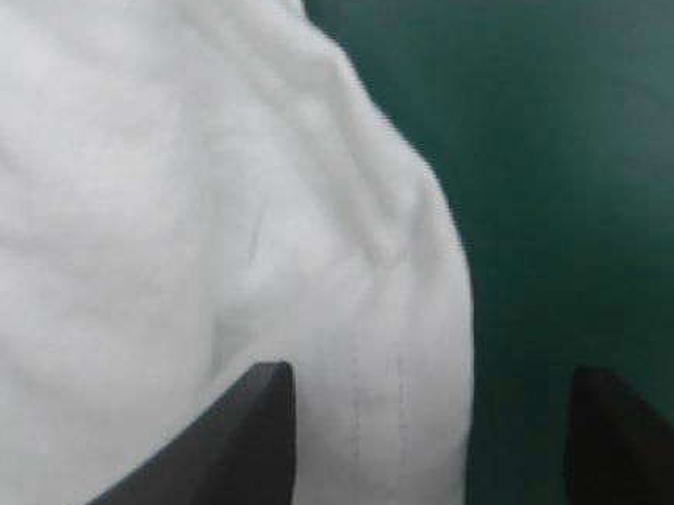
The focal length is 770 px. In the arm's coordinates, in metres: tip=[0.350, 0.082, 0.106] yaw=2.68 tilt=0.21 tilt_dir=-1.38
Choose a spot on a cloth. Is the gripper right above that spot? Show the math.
Cloth: at (175, 199)
Where the gripper would land: (436, 396)
Error right in the picture: about -0.045 m
Error up in the picture: about 0.032 m
Picture right, in the arm's axes = (cos(yaw), sin(yaw)) = (cos(2.68), sin(2.68)) = (-0.895, 0.445)
Picture up, in the arm's axes = (-sin(yaw), cos(yaw)) = (-0.445, -0.895)
Move = error right * picture right + error up * picture up = -0.045 * (-0.895, 0.445) + 0.032 * (-0.445, -0.895) = (0.026, -0.049) m
New position = tip + move = (0.350, 0.082) + (0.026, -0.049) = (0.376, 0.033) m
Distance to move = sqrt(0.026^2 + (-0.049)^2) = 0.055 m
Lined up (within 0.02 m)? 0.055 >= 0.02, so no
